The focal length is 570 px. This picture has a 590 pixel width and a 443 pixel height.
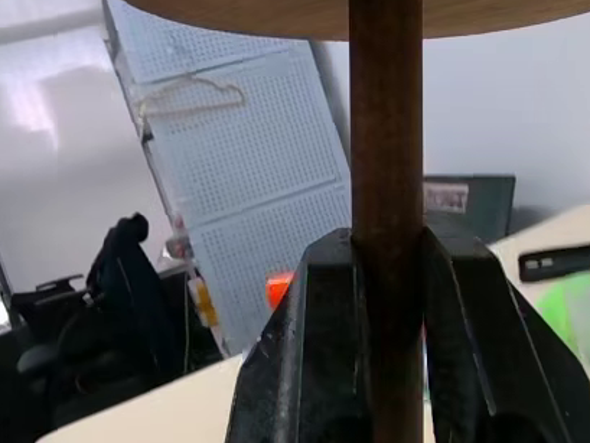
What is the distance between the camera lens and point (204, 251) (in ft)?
4.70

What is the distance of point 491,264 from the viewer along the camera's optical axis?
8.0 centimetres

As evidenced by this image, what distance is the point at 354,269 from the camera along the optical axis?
0.270 feet

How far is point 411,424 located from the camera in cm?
9.4

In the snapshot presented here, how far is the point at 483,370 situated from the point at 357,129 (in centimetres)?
4.4

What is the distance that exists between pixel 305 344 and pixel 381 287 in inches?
1.07

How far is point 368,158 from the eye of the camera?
0.09m

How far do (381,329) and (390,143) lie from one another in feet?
0.10

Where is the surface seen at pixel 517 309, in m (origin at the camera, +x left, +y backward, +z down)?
(-0.028, -0.071, 0.011)

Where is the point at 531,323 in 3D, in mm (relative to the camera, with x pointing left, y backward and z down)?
(-29, -69, 13)

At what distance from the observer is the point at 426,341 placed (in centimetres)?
8.3

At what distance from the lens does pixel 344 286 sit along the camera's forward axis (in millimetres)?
78

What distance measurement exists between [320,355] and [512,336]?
0.02 meters

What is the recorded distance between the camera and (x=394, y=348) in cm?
9.2

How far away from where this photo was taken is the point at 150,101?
1.39 metres

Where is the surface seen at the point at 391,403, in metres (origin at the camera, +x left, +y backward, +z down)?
(-0.016, -0.092, 0.029)
